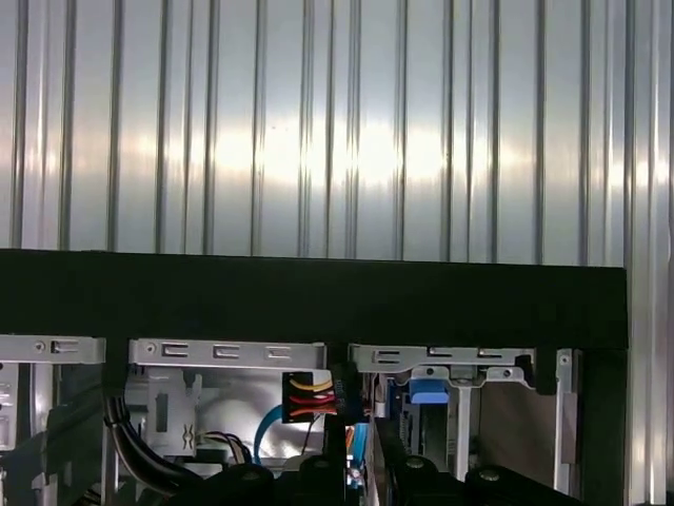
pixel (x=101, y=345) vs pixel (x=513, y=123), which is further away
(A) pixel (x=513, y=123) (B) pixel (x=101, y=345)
(A) pixel (x=513, y=123)
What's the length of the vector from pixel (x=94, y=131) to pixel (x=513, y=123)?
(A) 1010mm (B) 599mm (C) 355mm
(C) 355mm
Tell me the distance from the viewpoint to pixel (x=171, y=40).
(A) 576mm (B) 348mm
(B) 348mm
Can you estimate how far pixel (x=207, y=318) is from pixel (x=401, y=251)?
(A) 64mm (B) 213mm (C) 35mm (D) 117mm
(B) 213mm
